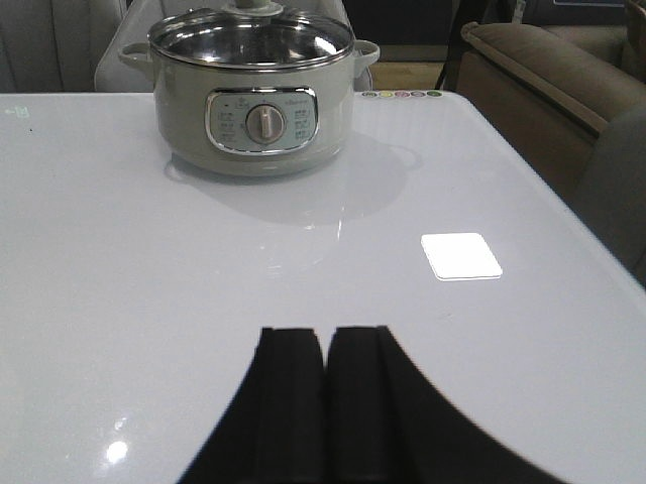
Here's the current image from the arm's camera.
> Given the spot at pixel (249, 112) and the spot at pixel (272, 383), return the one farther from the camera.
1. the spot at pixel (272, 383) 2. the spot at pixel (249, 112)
2
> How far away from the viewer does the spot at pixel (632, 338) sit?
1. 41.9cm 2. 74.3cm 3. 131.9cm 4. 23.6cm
1
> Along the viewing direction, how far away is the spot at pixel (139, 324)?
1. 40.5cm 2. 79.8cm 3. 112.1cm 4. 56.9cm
1
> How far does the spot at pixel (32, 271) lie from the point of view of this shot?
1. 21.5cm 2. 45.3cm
2
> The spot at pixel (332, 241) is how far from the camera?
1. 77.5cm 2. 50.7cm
2
